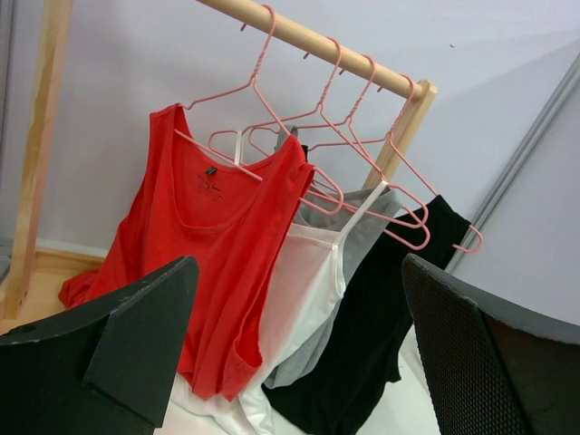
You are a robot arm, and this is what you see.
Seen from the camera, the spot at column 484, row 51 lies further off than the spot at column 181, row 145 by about 0.235 metres.
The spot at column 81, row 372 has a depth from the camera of 0.072 metres.
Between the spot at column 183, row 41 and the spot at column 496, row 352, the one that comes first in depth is the spot at column 496, row 352.
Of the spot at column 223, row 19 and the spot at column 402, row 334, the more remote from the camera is the spot at column 223, row 19.
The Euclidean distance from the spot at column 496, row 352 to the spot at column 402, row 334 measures 0.525 metres.
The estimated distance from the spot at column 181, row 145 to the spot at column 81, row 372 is 0.566 metres.
